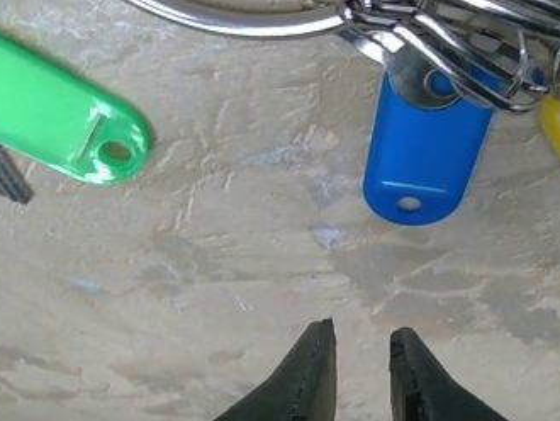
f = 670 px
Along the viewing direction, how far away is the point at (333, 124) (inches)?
5.4 inches.
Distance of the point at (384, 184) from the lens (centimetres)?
14.3 centimetres.
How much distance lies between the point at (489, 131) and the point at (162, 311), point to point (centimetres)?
11.3 centimetres.
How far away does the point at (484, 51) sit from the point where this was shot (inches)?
4.6 inches.
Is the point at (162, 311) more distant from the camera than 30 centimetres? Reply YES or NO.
NO.
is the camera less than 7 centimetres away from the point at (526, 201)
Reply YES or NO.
NO.
